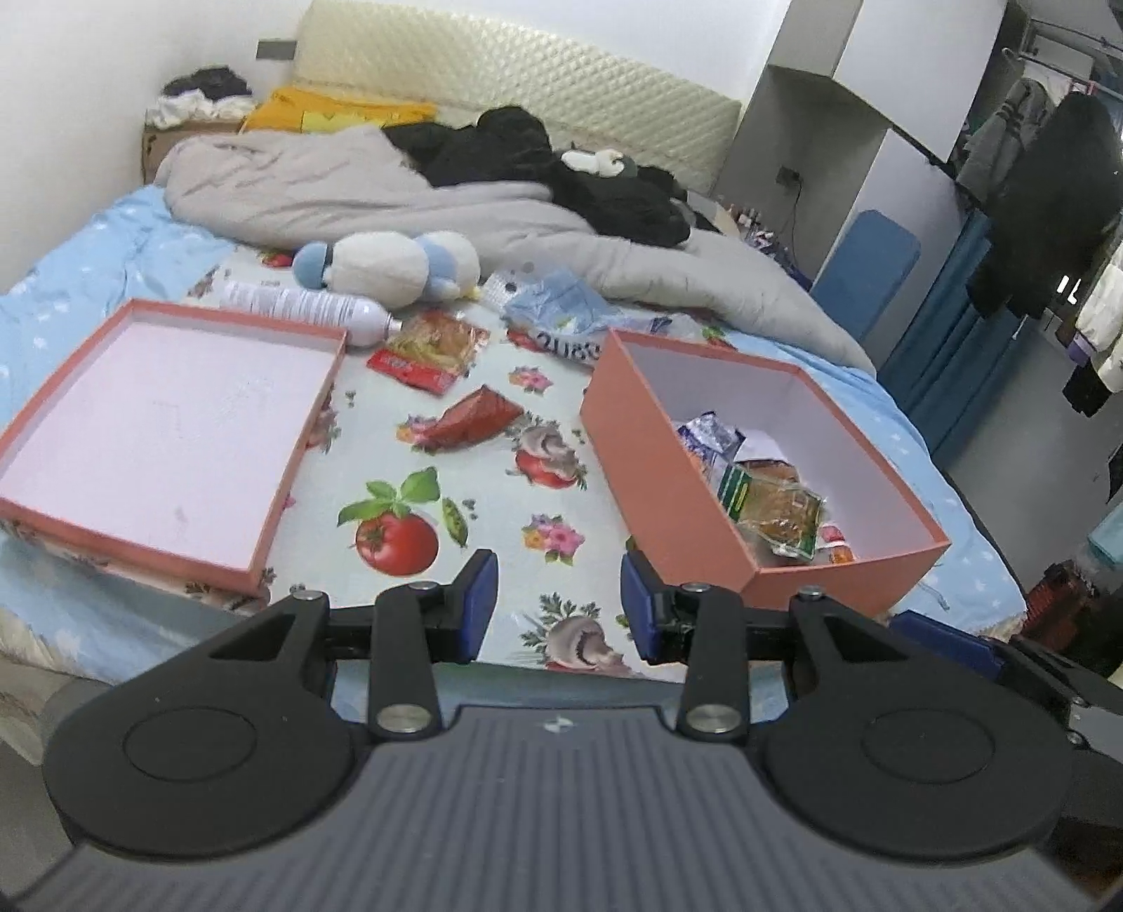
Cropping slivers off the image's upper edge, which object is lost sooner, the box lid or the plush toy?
The plush toy
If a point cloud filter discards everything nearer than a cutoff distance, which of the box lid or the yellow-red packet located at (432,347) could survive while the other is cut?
The yellow-red packet
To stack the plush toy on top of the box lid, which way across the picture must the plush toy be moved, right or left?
Left
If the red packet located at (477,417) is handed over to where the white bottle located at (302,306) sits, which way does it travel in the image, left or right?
Left
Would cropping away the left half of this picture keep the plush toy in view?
No
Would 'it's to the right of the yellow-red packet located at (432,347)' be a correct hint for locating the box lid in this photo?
No
